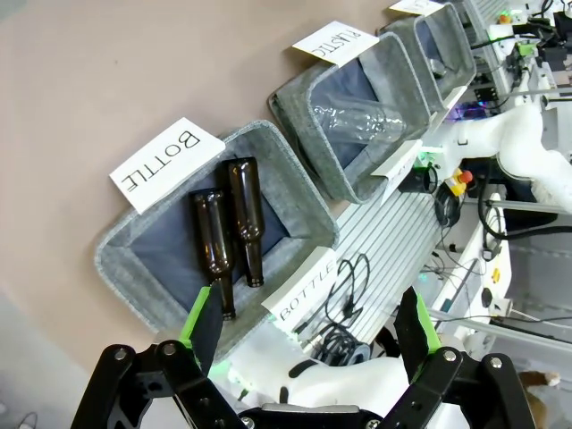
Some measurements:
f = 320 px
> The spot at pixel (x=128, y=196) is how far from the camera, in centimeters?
32.8 cm.
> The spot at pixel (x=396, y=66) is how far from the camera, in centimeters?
52.3 cm.
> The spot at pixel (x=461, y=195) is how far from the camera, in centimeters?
102.1 cm.
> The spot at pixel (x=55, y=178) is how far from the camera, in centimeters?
32.9 cm.
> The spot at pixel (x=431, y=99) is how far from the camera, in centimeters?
58.0 cm.
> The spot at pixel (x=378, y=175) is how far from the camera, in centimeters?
54.3 cm.
